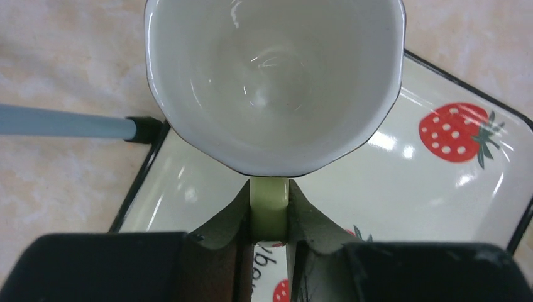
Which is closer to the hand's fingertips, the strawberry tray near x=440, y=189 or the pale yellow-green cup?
the pale yellow-green cup
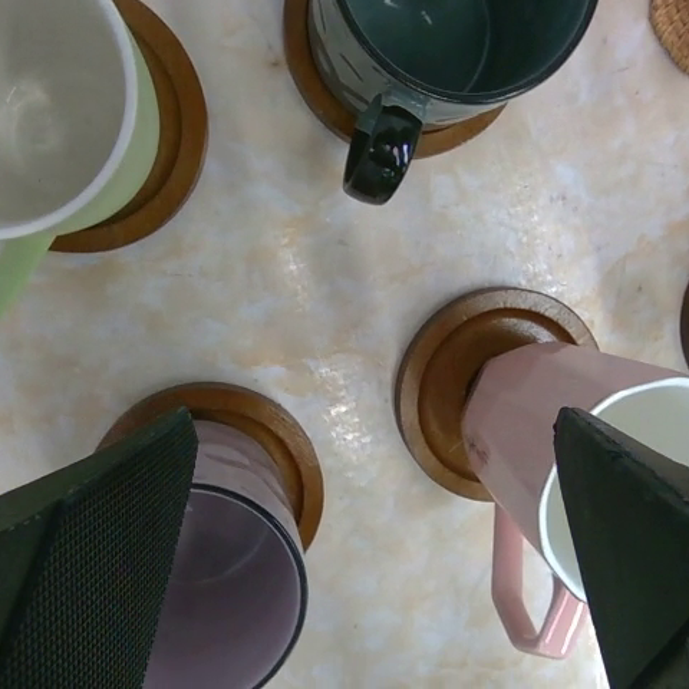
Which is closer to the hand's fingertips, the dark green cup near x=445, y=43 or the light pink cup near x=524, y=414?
the light pink cup
